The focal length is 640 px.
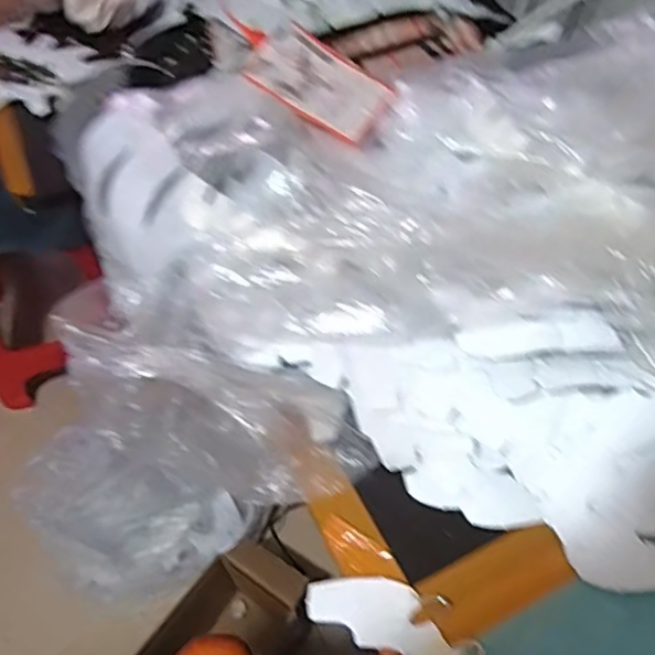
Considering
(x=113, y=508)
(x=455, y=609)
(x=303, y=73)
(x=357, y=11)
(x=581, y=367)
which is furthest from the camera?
(x=113, y=508)

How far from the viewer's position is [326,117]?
0.514 meters

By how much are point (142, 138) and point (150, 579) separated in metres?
0.833

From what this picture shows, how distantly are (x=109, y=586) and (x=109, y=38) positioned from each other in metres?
0.830

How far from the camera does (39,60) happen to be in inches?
29.97

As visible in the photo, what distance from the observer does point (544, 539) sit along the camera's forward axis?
37.5 centimetres

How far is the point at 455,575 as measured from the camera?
0.367 metres

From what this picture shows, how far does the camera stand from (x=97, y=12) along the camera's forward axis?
2.565ft

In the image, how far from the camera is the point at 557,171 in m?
0.445

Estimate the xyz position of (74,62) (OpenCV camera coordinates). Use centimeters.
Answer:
(-27.4, -28.8, 75.8)

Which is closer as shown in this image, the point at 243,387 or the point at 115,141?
the point at 243,387

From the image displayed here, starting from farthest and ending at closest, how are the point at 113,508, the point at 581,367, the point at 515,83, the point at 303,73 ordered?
the point at 113,508
the point at 303,73
the point at 515,83
the point at 581,367

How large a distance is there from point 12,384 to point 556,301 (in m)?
1.244

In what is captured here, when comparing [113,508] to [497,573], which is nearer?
[497,573]

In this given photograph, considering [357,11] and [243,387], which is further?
[357,11]

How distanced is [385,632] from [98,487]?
2.724ft

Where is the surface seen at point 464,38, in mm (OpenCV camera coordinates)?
(153, -316, 723)

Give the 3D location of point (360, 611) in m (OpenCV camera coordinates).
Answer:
(0.019, 0.163, 0.354)

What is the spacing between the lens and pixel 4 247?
3.716ft

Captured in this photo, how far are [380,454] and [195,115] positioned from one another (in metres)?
0.273

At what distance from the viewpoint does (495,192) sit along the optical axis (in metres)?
0.436

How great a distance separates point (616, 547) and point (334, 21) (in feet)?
1.932

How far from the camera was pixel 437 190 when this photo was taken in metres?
0.442
